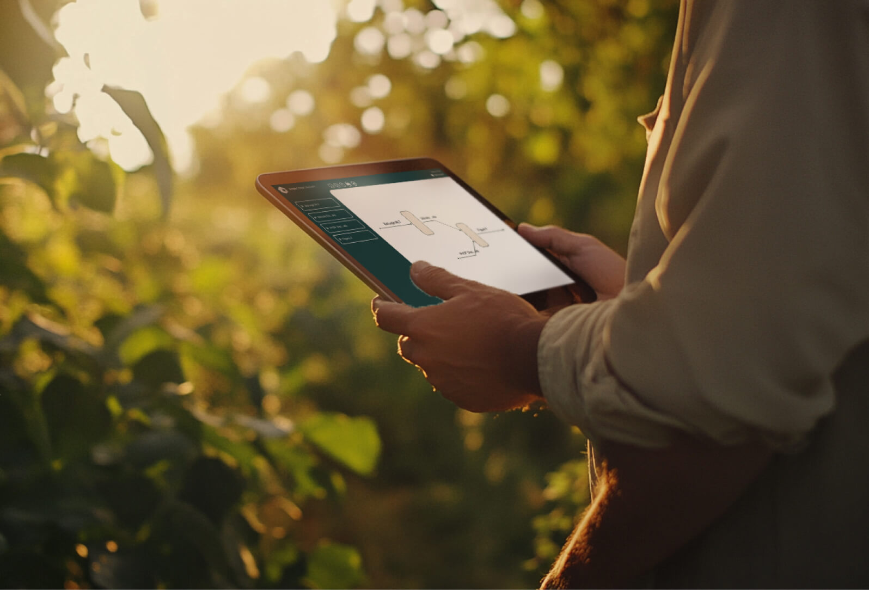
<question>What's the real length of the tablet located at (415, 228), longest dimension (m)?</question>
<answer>The longest side of the tablet located at (415, 228) is approximately 0.273 m.</answer>
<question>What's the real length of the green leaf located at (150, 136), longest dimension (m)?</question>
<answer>The longest side of the green leaf located at (150, 136) is approximately 0.084 m.</answer>
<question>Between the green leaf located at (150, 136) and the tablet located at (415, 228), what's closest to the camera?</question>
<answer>From the camera's viewpoint, the closer of the green leaf located at (150, 136) and the tablet located at (415, 228) is the green leaf.</answer>
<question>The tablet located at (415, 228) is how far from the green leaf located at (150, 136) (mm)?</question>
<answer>In the real scene, the green leaf located at (150, 136) and the tablet located at (415, 228) are separated by 206 mm, point to point.</answer>
